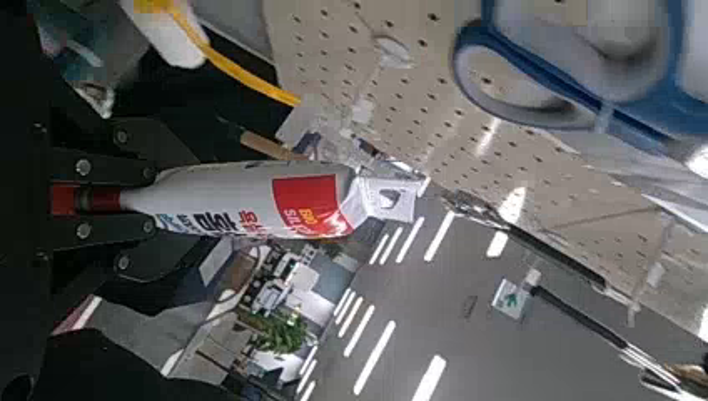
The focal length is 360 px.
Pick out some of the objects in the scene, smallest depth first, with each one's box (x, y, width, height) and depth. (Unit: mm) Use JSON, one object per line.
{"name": "blue handled scissors", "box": [453, 0, 255, 155], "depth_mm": 117}
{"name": "beige pegboard", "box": [264, 0, 444, 334], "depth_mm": 358}

